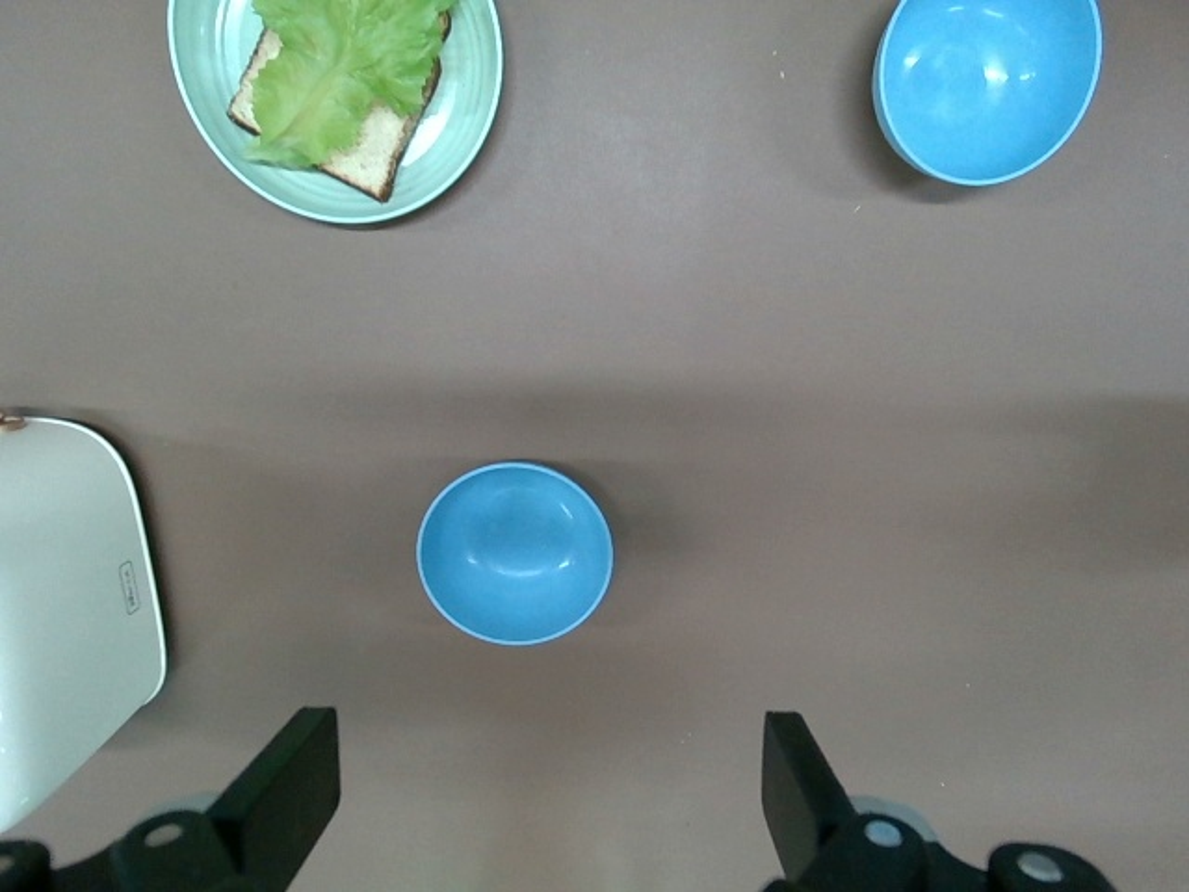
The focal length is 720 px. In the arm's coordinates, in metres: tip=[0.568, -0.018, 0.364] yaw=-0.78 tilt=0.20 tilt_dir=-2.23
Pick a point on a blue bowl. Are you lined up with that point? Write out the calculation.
Blue bowl: pixel (513, 543)
Where the gripper would land: (571, 394)
Gap right in the picture ~ -0.046 m
Gap up in the picture ~ -0.109 m
Picture right, in the arm's axes = (cos(yaw), sin(yaw)) = (cos(-0.78), sin(-0.78)) = (0.711, -0.703)
Picture up, in the arm's axes = (-sin(yaw), cos(yaw)) = (0.703, 0.711)
Move = gap right * picture right + gap up * picture up = -0.046 * (0.711, -0.703) + (-0.109) * (0.703, 0.711) = (-0.109, -0.045) m
Goal = tip + move = (0.568, -0.018) + (-0.109, -0.045) = (0.459, -0.063) m
Distance to move = sqrt((-0.109)**2 + (-0.045)**2) = 0.118 m
Lined up (within 0.02 m)? 0.118 >= 0.02, so no
